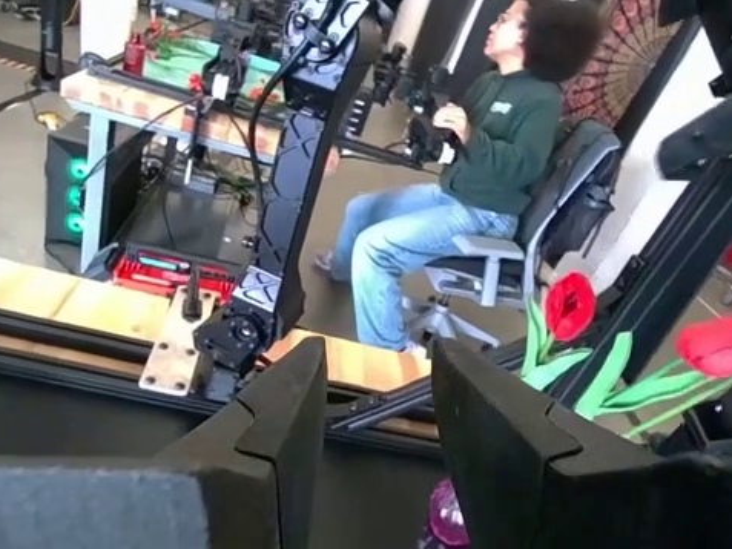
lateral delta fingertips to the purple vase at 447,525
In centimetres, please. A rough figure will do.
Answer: right by 9cm
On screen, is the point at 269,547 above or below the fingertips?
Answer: below
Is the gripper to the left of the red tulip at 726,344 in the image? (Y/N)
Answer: Y
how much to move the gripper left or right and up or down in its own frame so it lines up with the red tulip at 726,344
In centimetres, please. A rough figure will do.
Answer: right by 21cm, down by 8cm
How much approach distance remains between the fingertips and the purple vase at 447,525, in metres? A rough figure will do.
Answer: approximately 0.27m
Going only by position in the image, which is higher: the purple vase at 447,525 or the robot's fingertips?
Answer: the robot's fingertips
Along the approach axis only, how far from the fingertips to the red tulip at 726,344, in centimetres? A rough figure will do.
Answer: approximately 16cm
